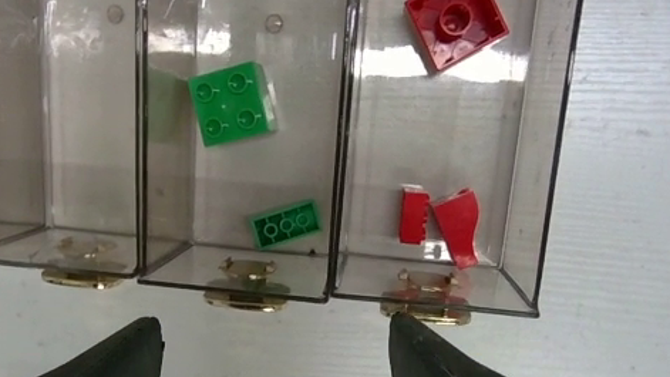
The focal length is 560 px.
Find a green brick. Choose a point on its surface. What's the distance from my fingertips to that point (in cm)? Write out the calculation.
Where the fingertips would meet: at (274, 327), depth ≈ 14.9 cm
Green brick: at (232, 104), depth ≈ 25.2 cm
Forward = object depth - fingertip depth = 25.2 - 14.9 = 10.3 cm
Right of the fingertips ≈ -2.3 cm
Down from the fingertips ≈ -8.6 cm
Total distance = sqrt(forward^2 + right^2 + down^2) = sqrt(10.3^2 + (-2.3)^2 + (-8.6)^2) = 13.6 cm
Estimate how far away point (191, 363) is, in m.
0.308
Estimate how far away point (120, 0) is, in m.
0.270
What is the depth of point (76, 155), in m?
0.291
